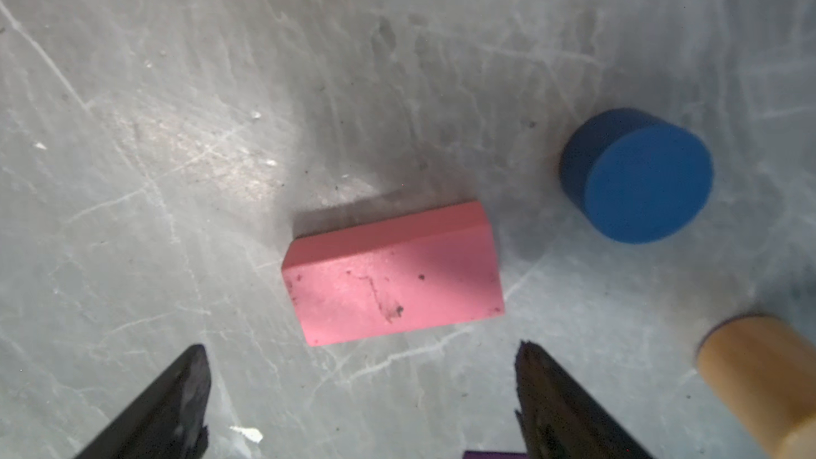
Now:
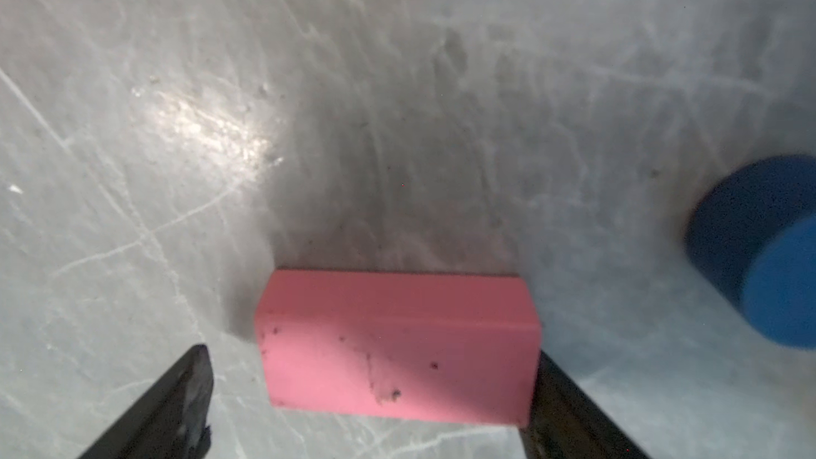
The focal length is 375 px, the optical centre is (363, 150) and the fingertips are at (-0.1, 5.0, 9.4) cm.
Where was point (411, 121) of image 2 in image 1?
[357, 86]
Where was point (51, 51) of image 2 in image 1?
[82, 31]
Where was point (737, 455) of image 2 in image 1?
[619, 358]
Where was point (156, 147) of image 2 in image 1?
[162, 108]
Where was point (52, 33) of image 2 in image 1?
[84, 17]
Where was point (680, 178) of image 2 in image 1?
[550, 127]
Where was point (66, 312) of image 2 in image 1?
[74, 256]
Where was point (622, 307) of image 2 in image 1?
[520, 233]
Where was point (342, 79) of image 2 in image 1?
[306, 53]
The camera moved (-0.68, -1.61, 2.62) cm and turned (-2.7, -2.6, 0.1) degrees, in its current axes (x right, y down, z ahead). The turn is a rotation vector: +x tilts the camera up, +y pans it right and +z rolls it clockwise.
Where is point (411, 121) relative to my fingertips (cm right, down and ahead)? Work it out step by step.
Same point in image 1: (357, 86)
Lens distortion: small
Corrected for the turn = (357, 86) rotated by (2.7, 2.6, -0.1) degrees = (374, 68)
Parallax in y = 68 - 121 = -53 px
Pixels from centre = 68 - 150 = -82 px
Depth = (focal length × move down - pixels from centre × move ahead) / parallax = (375 × (-1.61) - (-82) × 2.62) / (-53) = (-603.75 - (-214.84)) / (-53) = -388.91 / (-53) = 7.3 cm
Right of the camera = (x - centre x) × depth / focal length = (411 - 363) × 7.3 / 375 = 0.9 cm
Down from the camera = (y - centre y) × depth / focal length = (121 - 150) × 7.3 / 375 = -0.6 cm
Offset = (right, down, depth) - fingertips = (0.9, -0.6, 7.3) - (-0.1, 5.0, 9.4) = (1.0, -5.6, -2.1) cm
Between the fingers? no
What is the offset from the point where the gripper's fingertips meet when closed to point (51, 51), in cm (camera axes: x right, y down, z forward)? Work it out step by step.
Same point in image 1: (82, 31)
Lens distortion: small
Corrected for the turn = (82, 31) rotated by (2.7, 2.6, -0.1) degrees = (103, 16)
Parallax in x = 103 - 51 = 52 px
Pixels from centre = 103 - 363 = -260 px
Depth = (focal length × move right - pixels from centre × move ahead) / parallax = (375 × (-0.68) - (-260) × 2.62) / 52 = (-255 - (-681.2)) / 52 = 426.2 / 52 = 8.2 cm
Right of the camera ≈ -6.8 cm
Down from the camera ≈ -2.0 cm
Offset = (right, down, depth) - fingertips = (-6.8, -2.0, 8.2) - (-0.1, 5.0, 9.4) = (-6.7, -7.0, -1.2) cm
Between the fingers? no
